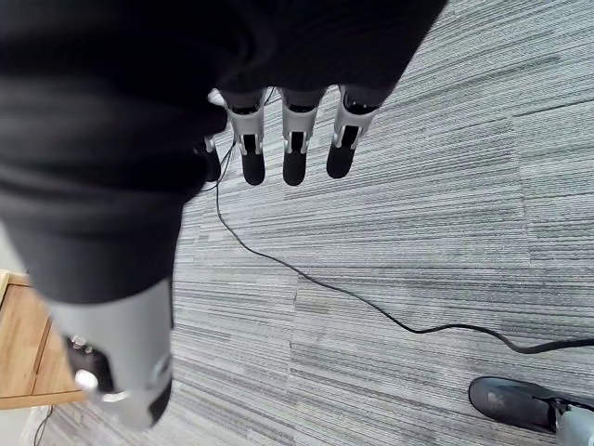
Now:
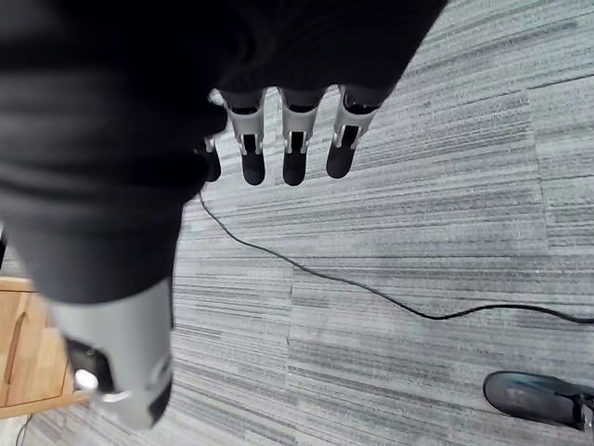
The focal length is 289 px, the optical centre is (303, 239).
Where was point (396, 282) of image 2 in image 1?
[391, 291]
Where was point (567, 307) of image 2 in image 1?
[548, 317]
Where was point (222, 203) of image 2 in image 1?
[237, 216]
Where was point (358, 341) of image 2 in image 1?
[355, 346]
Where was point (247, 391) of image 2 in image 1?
[252, 391]
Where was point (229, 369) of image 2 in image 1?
[236, 370]
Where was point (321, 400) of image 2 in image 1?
[319, 402]
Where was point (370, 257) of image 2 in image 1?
[368, 267]
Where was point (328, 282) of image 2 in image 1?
[329, 289]
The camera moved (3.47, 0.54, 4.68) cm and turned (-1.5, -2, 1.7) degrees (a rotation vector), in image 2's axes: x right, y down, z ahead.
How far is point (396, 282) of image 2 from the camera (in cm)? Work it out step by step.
In image 1: (391, 291)
Lens distortion: small
Corrected for the turn = (391, 291) rotated by (1.5, 2, -1.7) degrees = (403, 281)
Parallax in x = 403 − 396 = 7 px, too small to triangulate
Depth ≈ 83.7 cm
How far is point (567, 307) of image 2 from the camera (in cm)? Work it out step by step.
In image 1: (548, 317)
Lens distortion: small
Corrected for the turn = (548, 317) rotated by (1.5, 2, -1.7) degrees = (566, 304)
Parallax in y = 304 − 307 = -3 px, too small to triangulate
Depth ≈ 79.0 cm
